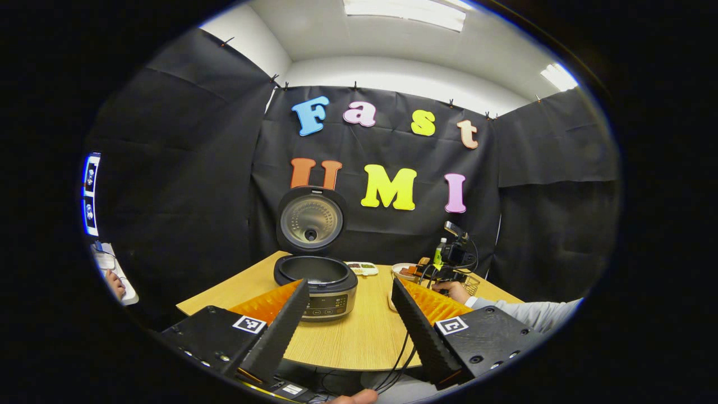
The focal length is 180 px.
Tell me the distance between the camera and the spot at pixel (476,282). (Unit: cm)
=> 63.8
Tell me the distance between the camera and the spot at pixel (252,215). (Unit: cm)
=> 99.8
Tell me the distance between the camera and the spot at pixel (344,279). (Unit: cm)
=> 41.8
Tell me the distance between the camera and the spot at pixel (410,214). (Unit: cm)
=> 100.9
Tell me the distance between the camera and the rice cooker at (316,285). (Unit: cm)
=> 37.1
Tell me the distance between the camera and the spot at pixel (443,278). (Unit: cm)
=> 36.0
